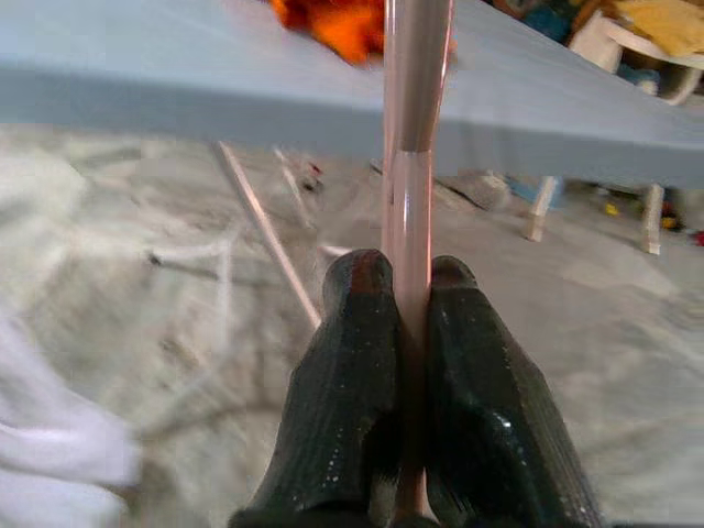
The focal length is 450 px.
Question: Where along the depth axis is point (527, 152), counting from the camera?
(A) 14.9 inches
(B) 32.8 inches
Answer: A

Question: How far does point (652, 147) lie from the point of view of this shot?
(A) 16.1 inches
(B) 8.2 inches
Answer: A

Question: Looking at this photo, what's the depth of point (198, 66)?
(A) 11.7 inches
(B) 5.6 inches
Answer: A

